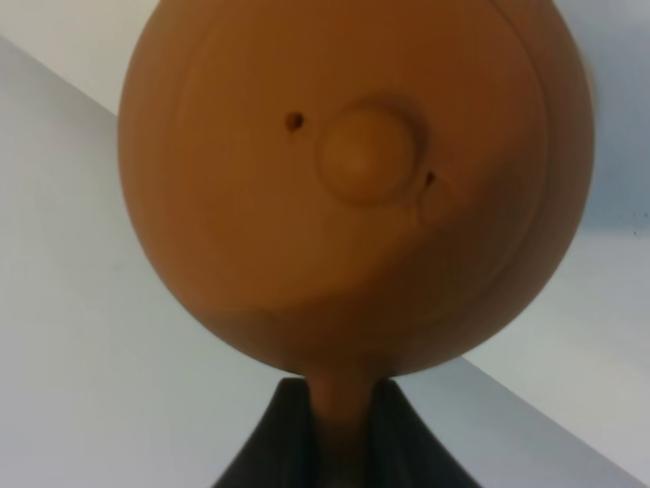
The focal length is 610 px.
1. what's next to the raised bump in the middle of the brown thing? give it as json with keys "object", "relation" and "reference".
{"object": "small dark holes", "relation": "next to", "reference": "raised bump"}
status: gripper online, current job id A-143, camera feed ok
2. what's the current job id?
A-143
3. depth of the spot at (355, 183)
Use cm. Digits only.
8.9
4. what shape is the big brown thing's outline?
roughly round
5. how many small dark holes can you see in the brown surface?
two
